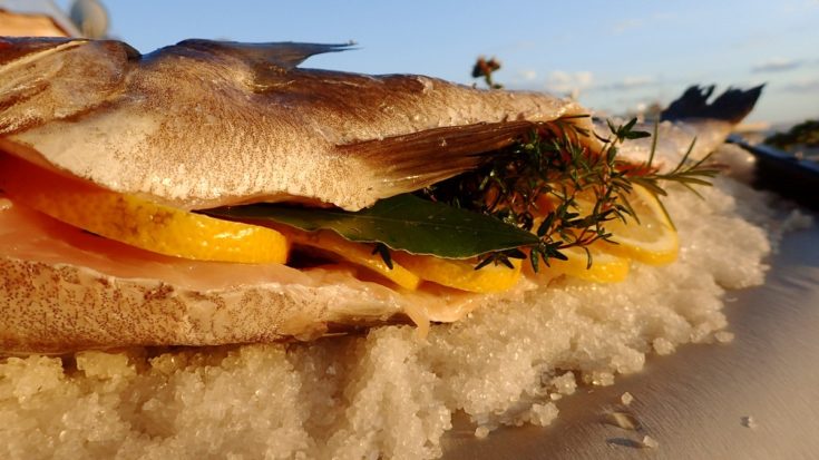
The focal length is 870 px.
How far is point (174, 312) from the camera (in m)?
0.199
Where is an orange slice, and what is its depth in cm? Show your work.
Location: (460, 272)
Opposite edges: (392, 257), (517, 281)
Size in pixels = √((517 − 392)² + (281 − 257)²) = 127 px
True size ≈ 3.4 cm
Depth = focal length × true size ÷ size in pixels = 870 × 3.4 ÷ 127 = 23.3 cm
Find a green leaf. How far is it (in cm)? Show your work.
Location: (397, 224)
Opposite edges: (203, 211), (537, 237)
Size in pixels = √((537 − 203)² + (237 − 211)²) = 335 px
True size ≈ 8.5 cm
Depth = focal length × true size ÷ size in pixels = 870 × 8.5 ÷ 335 = 22.1 cm
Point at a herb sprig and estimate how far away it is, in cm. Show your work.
Location: (562, 185)
Opposite edges: (417, 194), (713, 167)
Size in pixels = √((713 − 417)² + (194 − 167)²) = 297 px
True size ≈ 8.5 cm
Depth = focal length × true size ÷ size in pixels = 870 × 8.5 ÷ 297 = 24.9 cm
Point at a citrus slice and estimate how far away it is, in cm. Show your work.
Location: (354, 255)
Opposite edges: (281, 228), (420, 282)
Size in pixels = √((420 − 281)² + (282 − 228)²) = 149 px
True size ≈ 3.8 cm
Depth = focal length × true size ÷ size in pixels = 870 × 3.8 ÷ 149 = 22.2 cm
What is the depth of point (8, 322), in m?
0.193
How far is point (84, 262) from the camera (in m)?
0.193
